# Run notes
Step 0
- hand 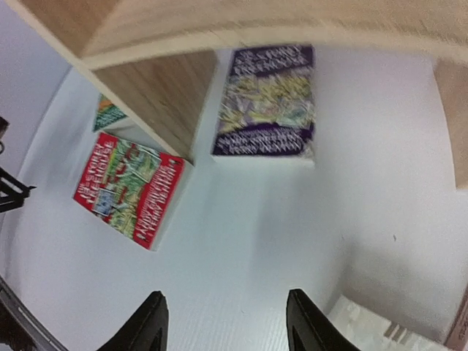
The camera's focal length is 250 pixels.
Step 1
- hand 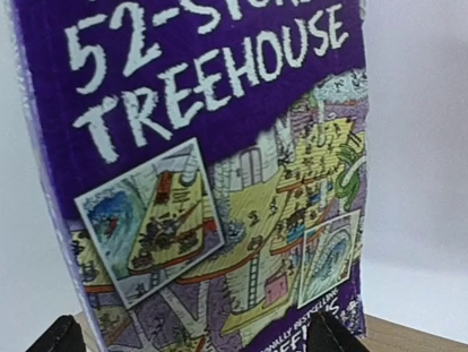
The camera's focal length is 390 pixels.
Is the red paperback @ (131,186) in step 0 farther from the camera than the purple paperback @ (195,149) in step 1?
Yes.
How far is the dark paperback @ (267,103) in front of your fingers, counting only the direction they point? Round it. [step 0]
About 27 cm.
